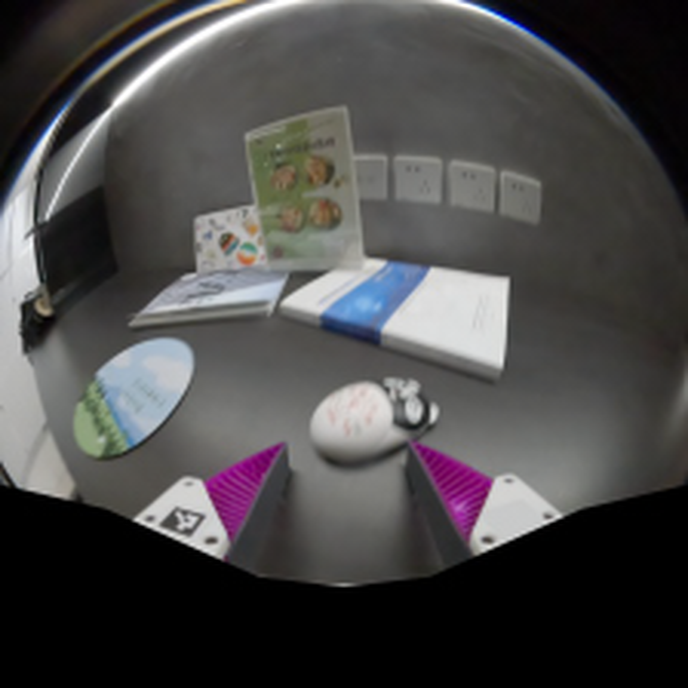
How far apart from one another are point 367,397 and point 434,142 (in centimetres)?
46.7

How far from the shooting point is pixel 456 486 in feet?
0.338

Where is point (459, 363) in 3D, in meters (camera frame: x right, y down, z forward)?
(0.125, 0.023, 0.276)

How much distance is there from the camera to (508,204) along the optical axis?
38.5 centimetres

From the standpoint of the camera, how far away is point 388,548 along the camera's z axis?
5.36 inches

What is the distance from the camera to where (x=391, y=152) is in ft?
1.329

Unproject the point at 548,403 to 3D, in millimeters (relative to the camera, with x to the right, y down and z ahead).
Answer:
(220, 66, 222)

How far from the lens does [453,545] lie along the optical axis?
2.70 inches

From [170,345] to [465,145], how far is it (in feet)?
1.982

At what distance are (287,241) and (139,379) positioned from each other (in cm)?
36.5

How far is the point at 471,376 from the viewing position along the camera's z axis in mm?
270

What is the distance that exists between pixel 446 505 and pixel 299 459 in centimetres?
14.2

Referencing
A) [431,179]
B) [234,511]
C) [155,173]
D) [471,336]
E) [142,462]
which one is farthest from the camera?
[155,173]

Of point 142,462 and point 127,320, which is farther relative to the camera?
point 127,320

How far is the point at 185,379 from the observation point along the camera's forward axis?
0.275 metres

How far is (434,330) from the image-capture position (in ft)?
1.001

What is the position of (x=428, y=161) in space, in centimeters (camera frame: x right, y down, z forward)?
(15.4, -33.3, 39.1)

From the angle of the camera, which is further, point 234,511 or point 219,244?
point 219,244

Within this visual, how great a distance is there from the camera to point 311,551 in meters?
0.136

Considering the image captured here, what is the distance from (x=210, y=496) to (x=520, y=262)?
0.587 meters

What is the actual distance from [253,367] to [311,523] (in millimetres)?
194

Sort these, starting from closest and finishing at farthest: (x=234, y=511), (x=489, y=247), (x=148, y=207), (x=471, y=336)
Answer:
(x=234, y=511) < (x=471, y=336) < (x=489, y=247) < (x=148, y=207)

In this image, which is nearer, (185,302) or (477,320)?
(477,320)
